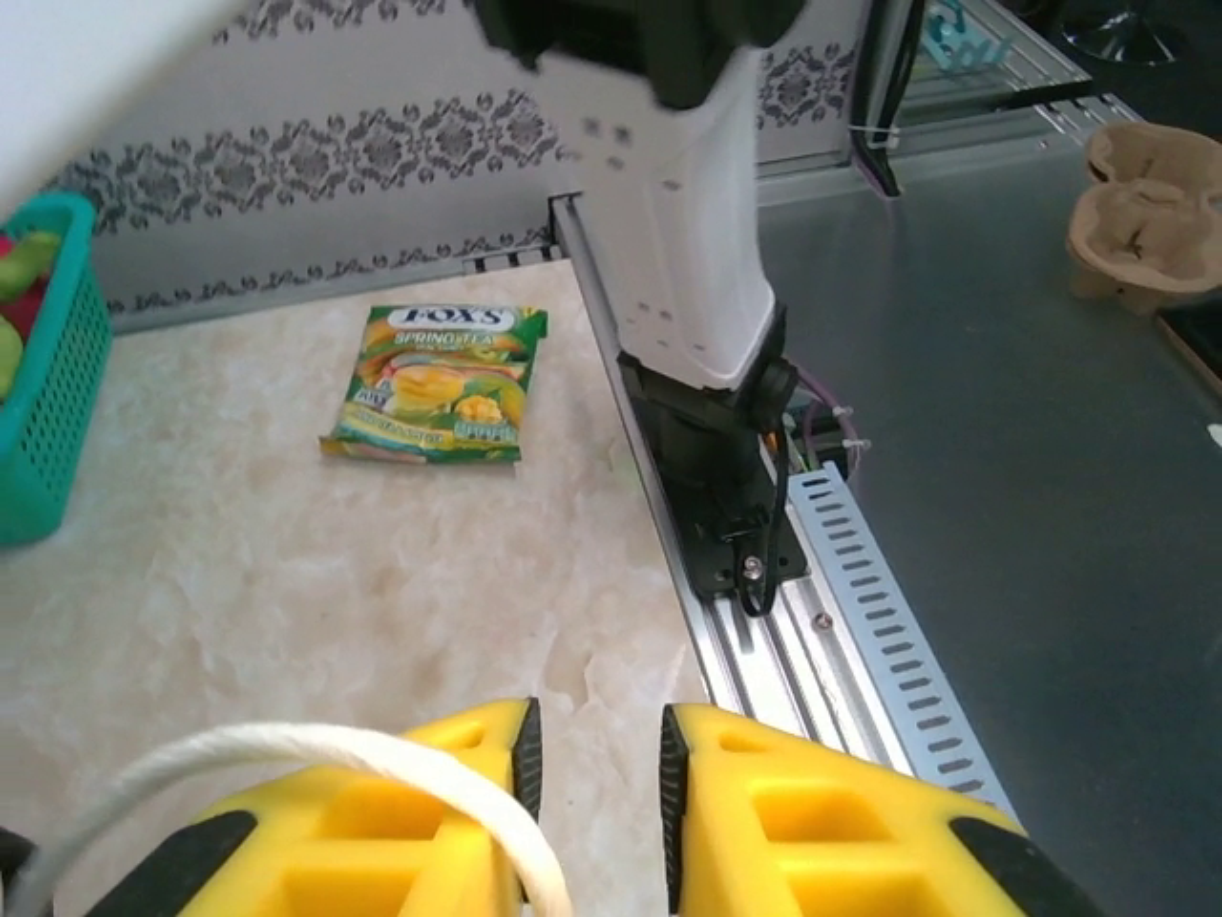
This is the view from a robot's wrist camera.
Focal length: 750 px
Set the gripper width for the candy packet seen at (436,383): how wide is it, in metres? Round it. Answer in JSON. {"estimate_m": 0.13}
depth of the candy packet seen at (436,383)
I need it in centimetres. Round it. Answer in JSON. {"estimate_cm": 52}
